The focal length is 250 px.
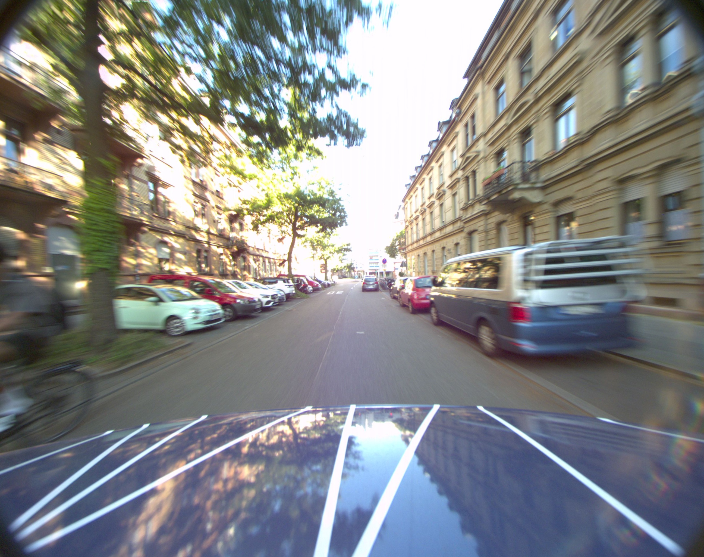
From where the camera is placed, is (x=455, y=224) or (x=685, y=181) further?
(x=455, y=224)

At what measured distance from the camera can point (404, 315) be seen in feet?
34.1

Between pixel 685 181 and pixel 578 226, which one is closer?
pixel 685 181

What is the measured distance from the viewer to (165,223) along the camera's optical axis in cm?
1583

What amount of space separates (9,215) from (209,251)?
1171 cm

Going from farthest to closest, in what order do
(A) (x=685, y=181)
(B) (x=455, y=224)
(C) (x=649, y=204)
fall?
(B) (x=455, y=224), (C) (x=649, y=204), (A) (x=685, y=181)

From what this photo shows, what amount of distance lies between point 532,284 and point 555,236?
27.4ft

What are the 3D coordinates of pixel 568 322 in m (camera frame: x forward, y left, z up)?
(3.50, -3.04, -0.58)

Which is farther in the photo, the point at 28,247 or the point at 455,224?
the point at 455,224

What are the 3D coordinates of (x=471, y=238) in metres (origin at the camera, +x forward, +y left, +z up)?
(16.59, -7.94, 2.89)

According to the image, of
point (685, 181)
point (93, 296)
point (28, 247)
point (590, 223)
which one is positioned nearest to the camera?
point (93, 296)

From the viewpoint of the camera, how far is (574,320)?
11.3 ft

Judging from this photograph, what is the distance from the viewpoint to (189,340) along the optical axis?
7.20 m

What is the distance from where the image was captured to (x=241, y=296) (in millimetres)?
10145

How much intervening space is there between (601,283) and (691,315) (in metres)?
4.93

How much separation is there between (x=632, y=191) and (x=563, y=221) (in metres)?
2.89

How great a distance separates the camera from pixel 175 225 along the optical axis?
658 inches

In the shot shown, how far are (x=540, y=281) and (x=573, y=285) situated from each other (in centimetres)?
46

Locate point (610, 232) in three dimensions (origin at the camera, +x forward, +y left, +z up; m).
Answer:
(7.37, -7.65, 1.45)

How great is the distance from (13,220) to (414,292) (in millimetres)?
14804

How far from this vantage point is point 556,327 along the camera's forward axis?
11.6 ft

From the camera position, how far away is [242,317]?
943 centimetres

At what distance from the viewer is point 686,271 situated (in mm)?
5764
